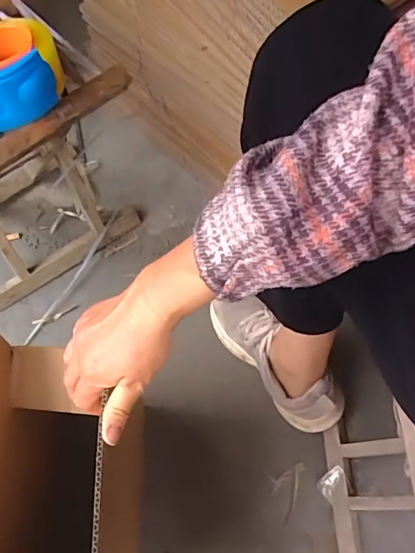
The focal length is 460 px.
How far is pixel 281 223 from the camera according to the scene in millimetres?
301

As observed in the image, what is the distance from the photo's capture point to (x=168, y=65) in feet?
2.39

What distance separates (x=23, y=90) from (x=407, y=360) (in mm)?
455

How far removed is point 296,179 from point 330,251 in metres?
0.05

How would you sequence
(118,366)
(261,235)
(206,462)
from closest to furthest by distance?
(261,235) → (118,366) → (206,462)

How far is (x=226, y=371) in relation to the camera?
0.68 meters

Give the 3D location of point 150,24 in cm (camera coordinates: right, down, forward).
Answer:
(-8.9, -34.6, 70.7)

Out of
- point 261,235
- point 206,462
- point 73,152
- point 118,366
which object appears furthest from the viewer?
point 73,152

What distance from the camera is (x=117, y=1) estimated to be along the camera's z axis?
709 millimetres

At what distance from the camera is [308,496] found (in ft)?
2.01

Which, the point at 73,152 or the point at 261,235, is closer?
the point at 261,235

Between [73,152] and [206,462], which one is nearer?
[206,462]

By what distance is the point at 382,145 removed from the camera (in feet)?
0.99

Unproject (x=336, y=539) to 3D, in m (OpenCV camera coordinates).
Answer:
(0.172, 0.361, 0.588)

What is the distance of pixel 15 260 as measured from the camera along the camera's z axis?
2.252ft

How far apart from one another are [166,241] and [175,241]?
14mm

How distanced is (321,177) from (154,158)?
586 millimetres

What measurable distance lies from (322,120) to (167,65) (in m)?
0.48

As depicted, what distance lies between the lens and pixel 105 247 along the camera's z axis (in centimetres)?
76.4

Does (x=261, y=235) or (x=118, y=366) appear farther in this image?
(x=118, y=366)

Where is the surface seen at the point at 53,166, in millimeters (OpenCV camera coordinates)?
(-273, -182, 805)

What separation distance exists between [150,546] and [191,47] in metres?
0.68

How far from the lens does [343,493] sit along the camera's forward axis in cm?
59.2
